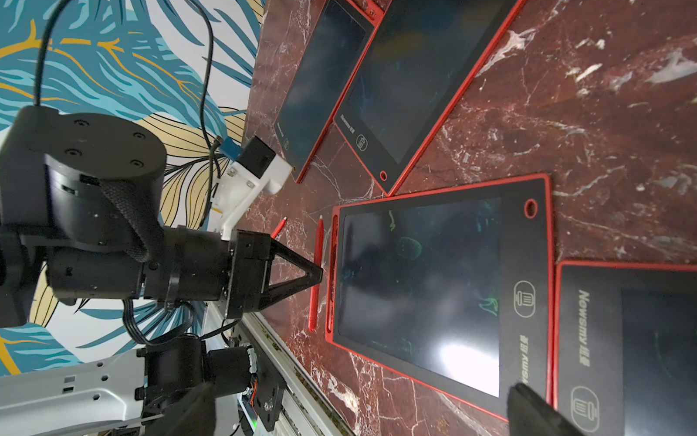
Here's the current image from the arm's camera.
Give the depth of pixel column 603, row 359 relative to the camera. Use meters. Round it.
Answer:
0.14 meters.
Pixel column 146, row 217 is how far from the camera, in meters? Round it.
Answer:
0.19 meters.
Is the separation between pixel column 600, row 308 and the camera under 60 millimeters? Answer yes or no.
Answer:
No.
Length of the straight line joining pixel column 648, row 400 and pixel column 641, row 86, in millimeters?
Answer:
145 millimeters.
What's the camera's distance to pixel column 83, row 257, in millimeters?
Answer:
200 millimeters.
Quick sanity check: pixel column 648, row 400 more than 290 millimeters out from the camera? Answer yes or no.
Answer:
No.
